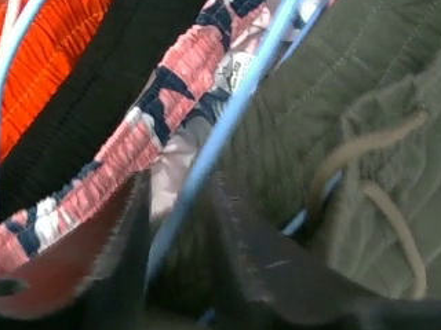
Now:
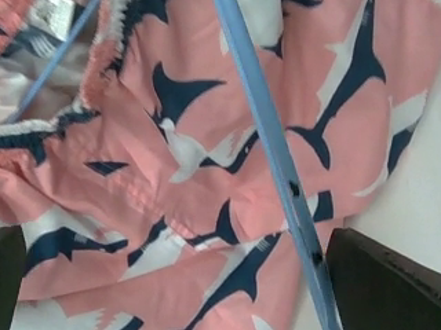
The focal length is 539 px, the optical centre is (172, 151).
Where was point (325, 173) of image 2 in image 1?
out of view
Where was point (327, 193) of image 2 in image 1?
out of view
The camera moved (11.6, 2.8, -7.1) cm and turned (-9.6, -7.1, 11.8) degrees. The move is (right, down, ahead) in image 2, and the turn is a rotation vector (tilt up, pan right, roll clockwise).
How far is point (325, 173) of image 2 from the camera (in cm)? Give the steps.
Same point in image 1: out of view, so can't triangulate
Depth ≈ 43.0 cm
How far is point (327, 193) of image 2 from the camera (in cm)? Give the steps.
Same point in image 1: out of view, so can't triangulate
Depth ≈ 43.5 cm
